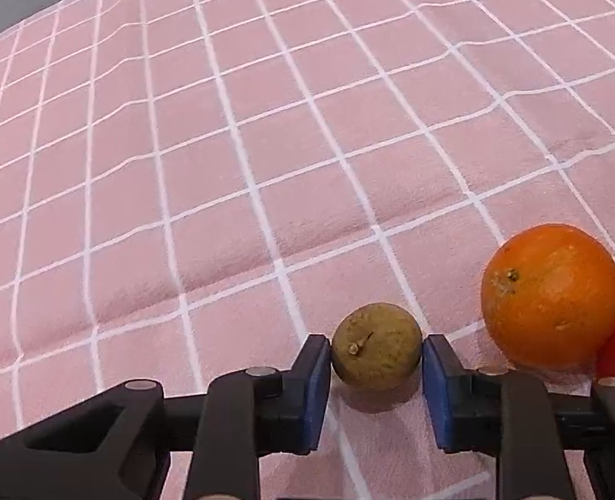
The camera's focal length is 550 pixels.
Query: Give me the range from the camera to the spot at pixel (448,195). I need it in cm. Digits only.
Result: 21.2
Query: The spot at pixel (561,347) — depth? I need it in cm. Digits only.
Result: 14.0
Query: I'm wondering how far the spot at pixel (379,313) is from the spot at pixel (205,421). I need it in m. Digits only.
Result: 0.071
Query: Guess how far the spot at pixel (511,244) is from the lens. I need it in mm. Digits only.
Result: 157
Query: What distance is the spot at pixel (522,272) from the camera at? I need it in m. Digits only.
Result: 0.147
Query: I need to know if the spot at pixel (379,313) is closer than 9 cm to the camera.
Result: no
